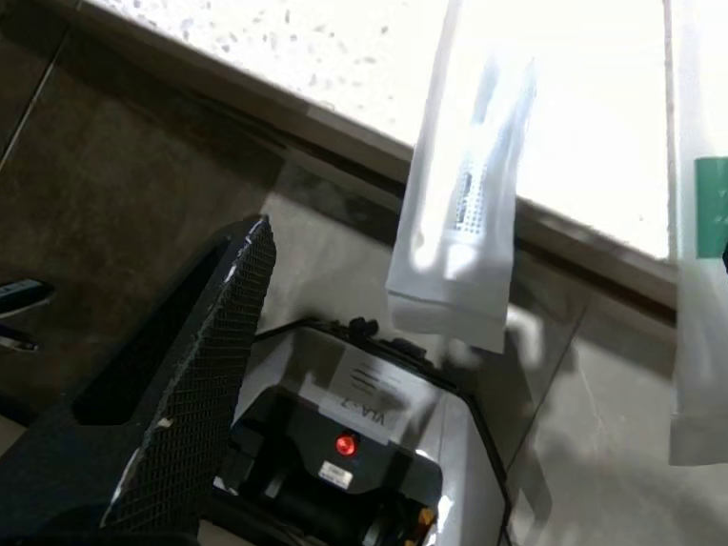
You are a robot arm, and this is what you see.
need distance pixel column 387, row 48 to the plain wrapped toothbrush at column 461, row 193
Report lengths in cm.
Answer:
5.7 cm
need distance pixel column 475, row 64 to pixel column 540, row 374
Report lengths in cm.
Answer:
89.7 cm
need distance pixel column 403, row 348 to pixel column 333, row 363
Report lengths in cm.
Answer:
24.9 cm
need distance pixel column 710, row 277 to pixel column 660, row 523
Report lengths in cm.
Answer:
96.1 cm
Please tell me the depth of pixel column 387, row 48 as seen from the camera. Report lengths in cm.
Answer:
19.9 cm
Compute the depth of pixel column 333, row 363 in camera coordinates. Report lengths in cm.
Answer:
83.0 cm
